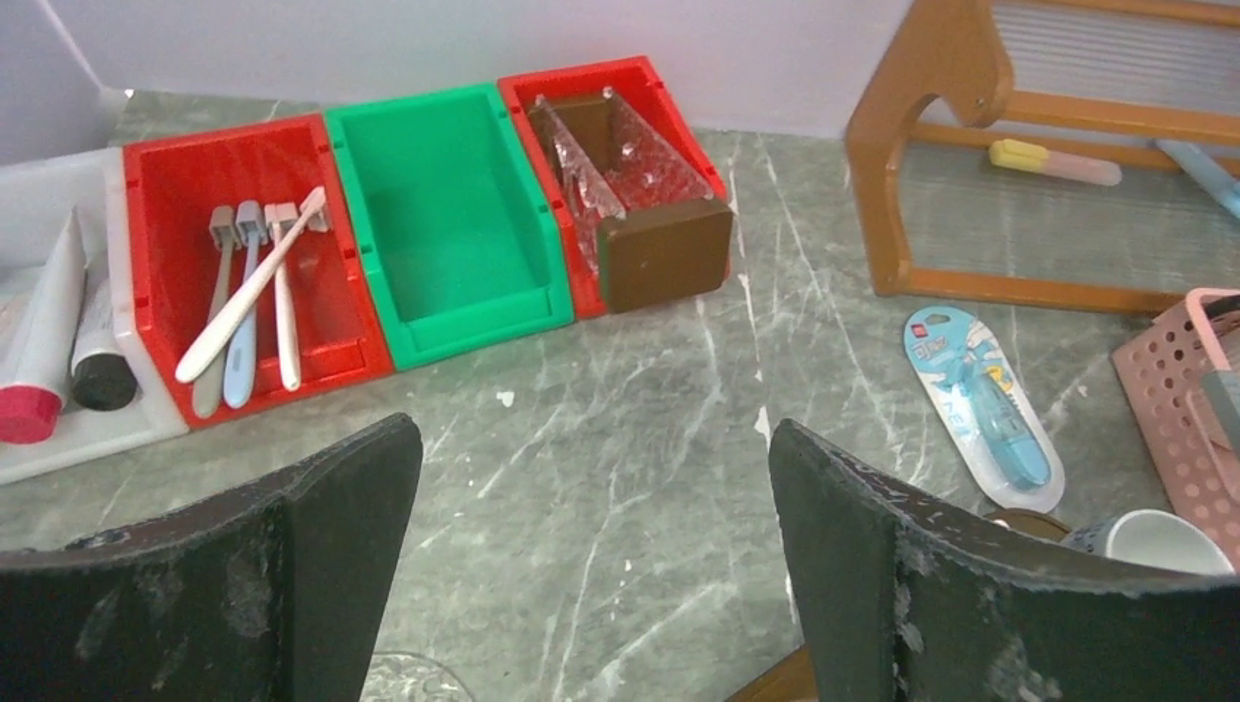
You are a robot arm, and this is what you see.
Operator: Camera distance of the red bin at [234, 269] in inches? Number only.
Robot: 17.0
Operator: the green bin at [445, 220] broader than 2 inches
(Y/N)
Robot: Y.
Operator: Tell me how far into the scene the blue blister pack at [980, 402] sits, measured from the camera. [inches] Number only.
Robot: 17.9
